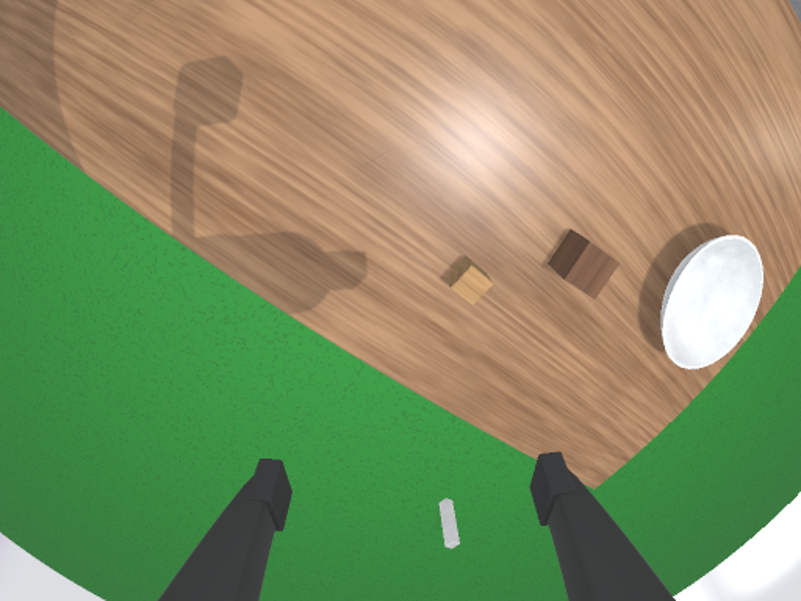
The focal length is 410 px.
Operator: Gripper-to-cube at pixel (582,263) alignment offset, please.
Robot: right 141 mm and up 2 mm
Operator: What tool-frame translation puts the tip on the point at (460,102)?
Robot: right 41 mm, up 119 mm and forward 233 mm
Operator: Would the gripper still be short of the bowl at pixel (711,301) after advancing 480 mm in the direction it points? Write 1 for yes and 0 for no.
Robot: 0
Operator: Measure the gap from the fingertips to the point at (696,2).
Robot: about 445 mm
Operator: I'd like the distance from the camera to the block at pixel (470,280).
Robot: about 318 mm
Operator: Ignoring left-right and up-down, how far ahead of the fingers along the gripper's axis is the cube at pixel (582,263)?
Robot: about 199 mm
